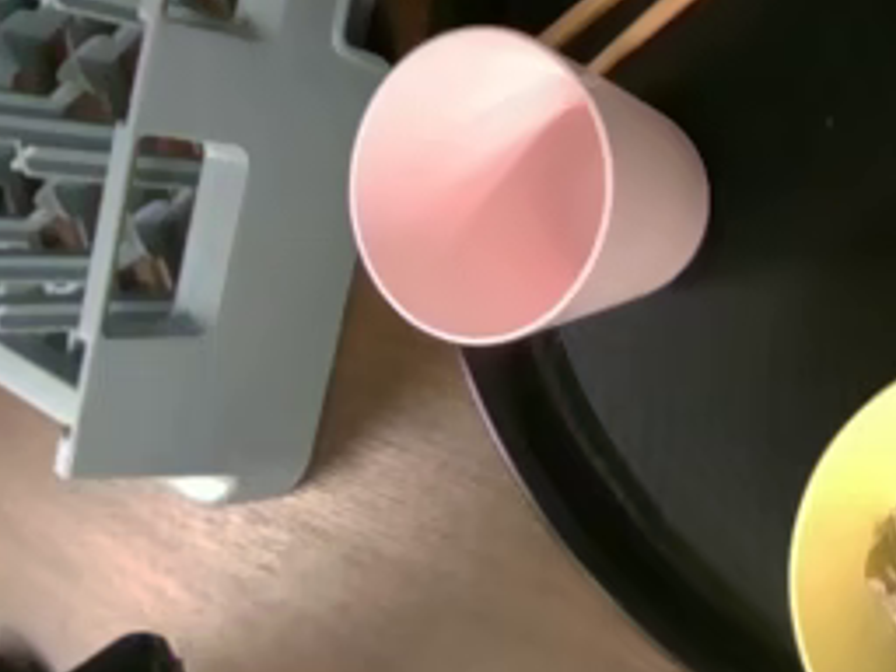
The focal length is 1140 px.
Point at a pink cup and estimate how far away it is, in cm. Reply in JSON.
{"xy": [505, 197], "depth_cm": 31.6}
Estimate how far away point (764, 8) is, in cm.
32.8
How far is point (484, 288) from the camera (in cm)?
29.8
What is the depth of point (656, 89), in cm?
34.6
